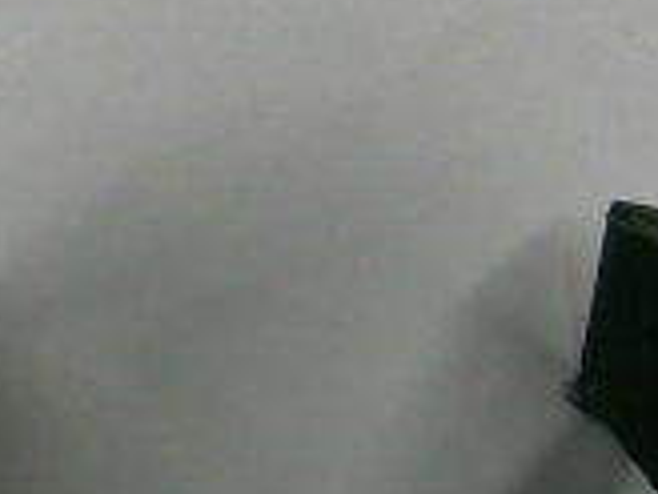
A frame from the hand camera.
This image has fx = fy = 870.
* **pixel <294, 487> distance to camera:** 10.5 centimeters
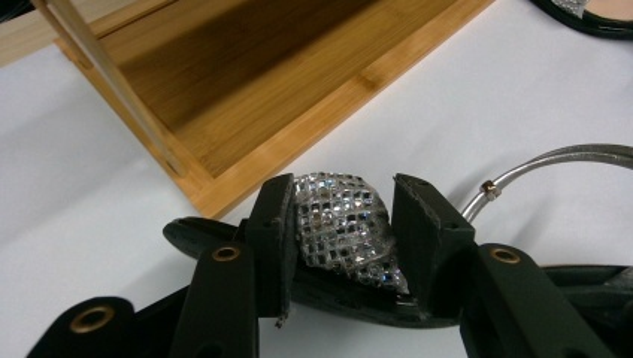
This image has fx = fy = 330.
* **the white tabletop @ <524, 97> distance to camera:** 25.2 centimeters
